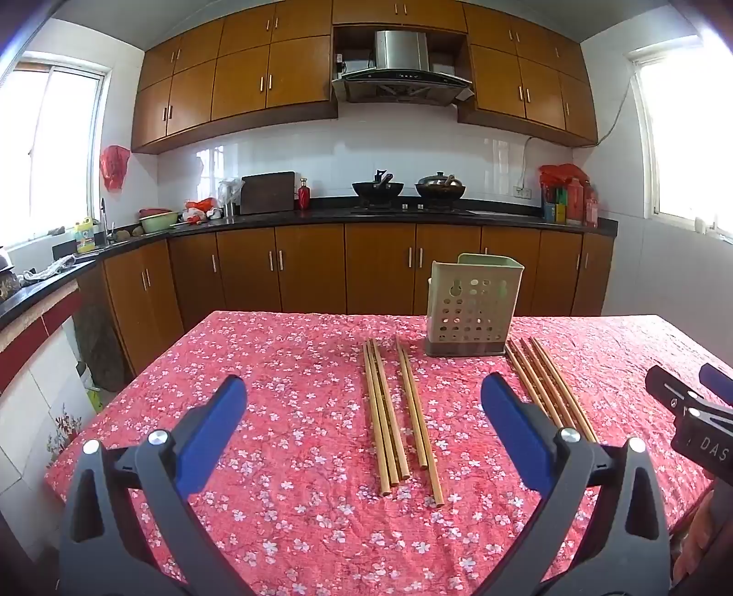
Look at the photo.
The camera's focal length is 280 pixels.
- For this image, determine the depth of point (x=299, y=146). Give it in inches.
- Looks like 70.8 in.
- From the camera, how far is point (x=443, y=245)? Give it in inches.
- The camera is 58.2 in from point (x=443, y=245).
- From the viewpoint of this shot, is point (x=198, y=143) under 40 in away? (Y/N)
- N
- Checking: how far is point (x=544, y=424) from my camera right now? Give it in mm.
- Looks like 69 mm.
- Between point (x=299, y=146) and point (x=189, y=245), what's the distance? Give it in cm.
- The distance is about 104.0 cm.
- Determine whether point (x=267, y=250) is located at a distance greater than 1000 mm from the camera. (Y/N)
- Y
